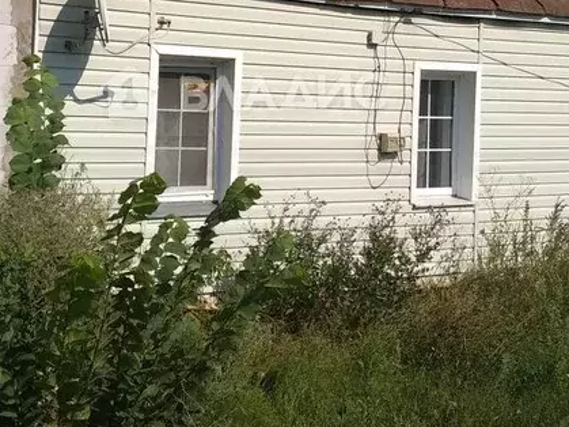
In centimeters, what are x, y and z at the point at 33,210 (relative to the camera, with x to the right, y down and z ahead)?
(-122, -2, 492)

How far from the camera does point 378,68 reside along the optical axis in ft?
30.2

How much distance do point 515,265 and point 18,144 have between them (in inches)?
204

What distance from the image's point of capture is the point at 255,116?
846 centimetres

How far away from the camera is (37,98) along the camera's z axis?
473 centimetres

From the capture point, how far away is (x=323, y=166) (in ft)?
29.5

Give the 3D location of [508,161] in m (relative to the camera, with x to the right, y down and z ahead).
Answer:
(2.23, -0.53, 10.24)

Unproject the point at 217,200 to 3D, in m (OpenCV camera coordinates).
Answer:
(-0.55, -0.11, 8.40)

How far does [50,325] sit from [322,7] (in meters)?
5.63

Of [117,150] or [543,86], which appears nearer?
[117,150]

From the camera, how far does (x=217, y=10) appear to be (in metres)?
8.13

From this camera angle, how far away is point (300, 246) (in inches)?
305

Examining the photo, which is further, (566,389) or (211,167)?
(211,167)

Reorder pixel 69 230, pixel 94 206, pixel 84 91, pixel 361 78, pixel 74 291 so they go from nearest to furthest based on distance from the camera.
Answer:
1. pixel 74 291
2. pixel 69 230
3. pixel 94 206
4. pixel 84 91
5. pixel 361 78

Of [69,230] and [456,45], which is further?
[456,45]

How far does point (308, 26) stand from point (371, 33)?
0.70m

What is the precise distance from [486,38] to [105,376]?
6938mm

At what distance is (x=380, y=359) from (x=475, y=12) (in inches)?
179

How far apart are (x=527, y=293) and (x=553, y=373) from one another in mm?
1564

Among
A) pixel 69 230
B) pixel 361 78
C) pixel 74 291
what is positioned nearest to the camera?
pixel 74 291

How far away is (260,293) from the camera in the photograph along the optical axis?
4015mm

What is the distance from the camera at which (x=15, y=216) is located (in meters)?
4.92

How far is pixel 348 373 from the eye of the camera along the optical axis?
6218mm
